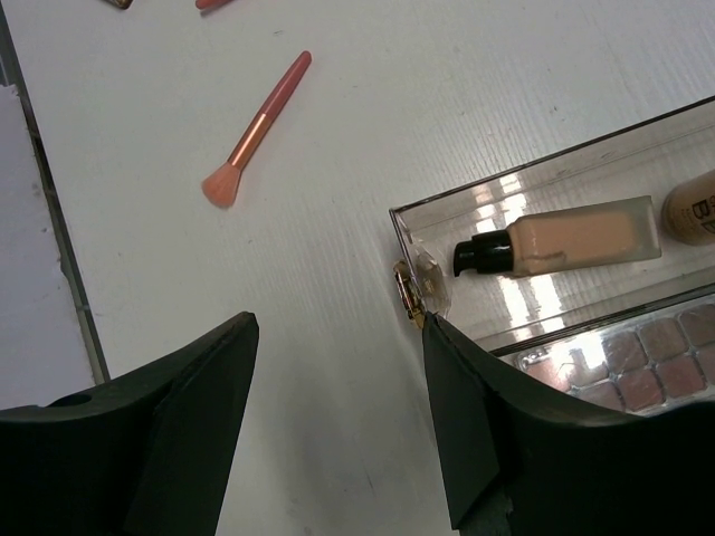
Question: Would a 50 mm slot accommodate the dark cap widthwise?
Answer: Yes

Question: Estimate the camera's range to the brown eyeshadow palette at (649, 363).
Answer: Approximately 238 mm

Question: Before I go further, how long is the dark cap?
Answer: Approximately 30 mm

